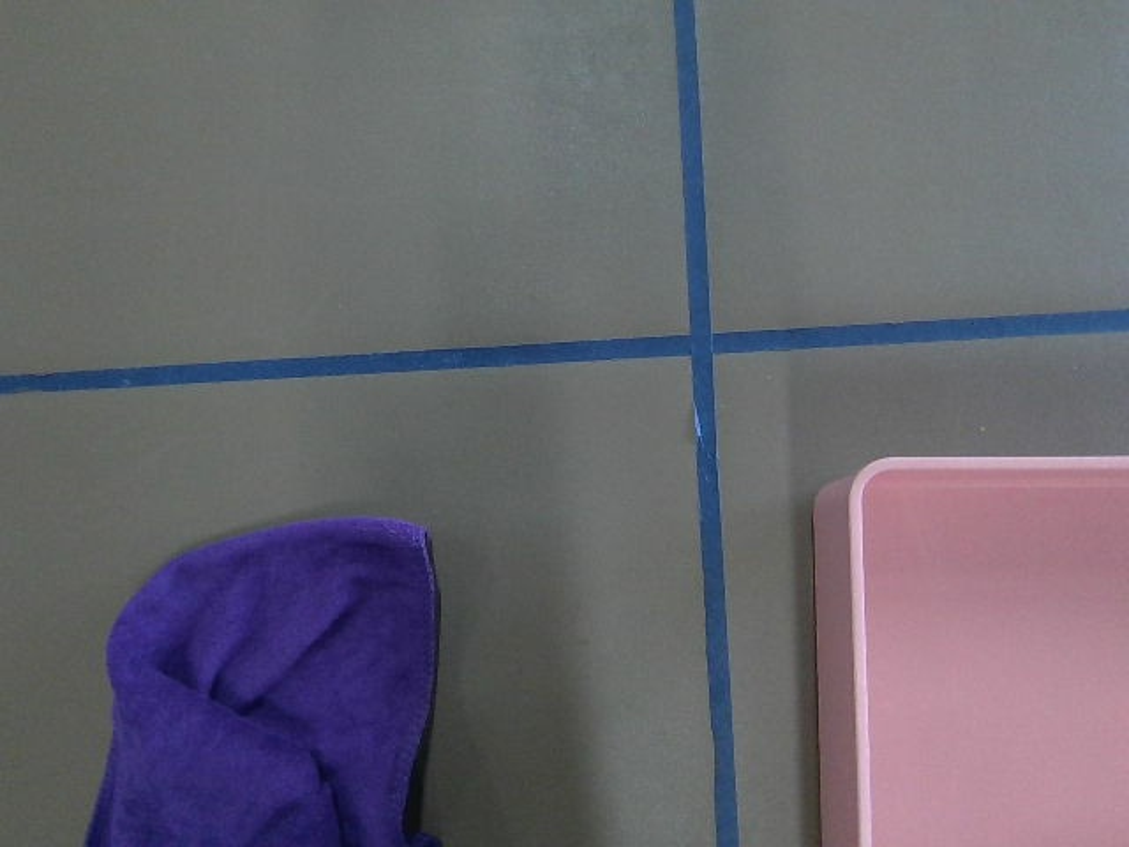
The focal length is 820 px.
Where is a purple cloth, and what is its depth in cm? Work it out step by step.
Position in the image: (272, 660)
Endpoints: (112, 682), (433, 682)
Size in pixels = 433 − 112 = 321 px
True size ≈ 14.9 cm
Depth = focal length × true size / size in pixels = 820 × 14.9 / 321 = 38.1 cm
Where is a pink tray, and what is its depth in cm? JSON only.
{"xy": [974, 574], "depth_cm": 37.4}
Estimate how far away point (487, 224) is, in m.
0.41
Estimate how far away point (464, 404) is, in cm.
40.2
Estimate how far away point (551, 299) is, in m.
0.40
